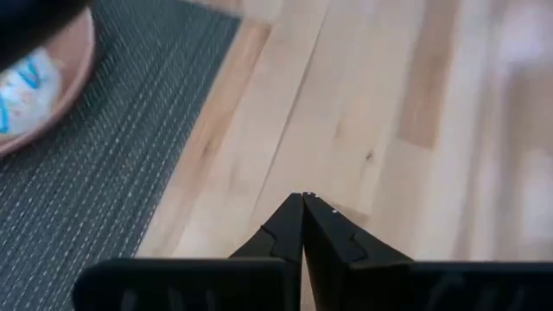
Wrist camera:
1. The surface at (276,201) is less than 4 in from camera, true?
No
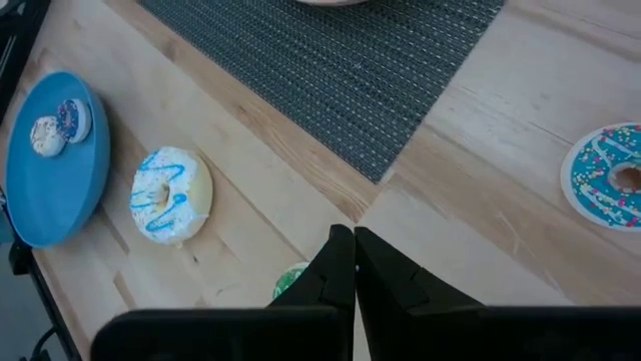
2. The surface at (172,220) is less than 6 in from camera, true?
No
